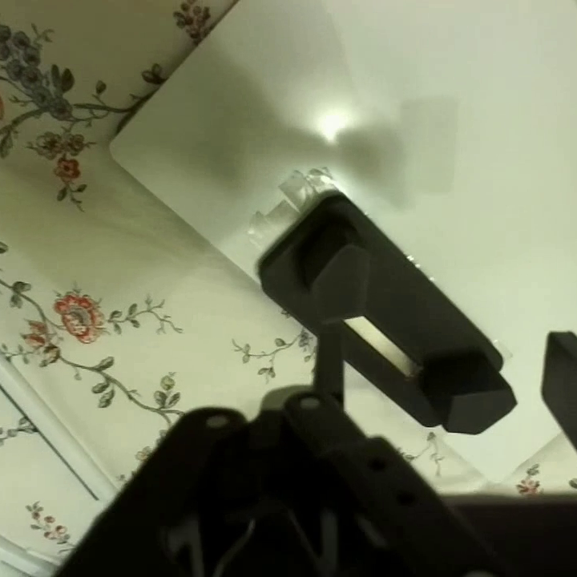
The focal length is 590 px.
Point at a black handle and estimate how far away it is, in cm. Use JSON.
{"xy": [387, 320], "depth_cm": 31.6}
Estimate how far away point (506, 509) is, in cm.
9.5
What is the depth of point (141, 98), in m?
0.262
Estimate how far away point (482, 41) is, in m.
0.282
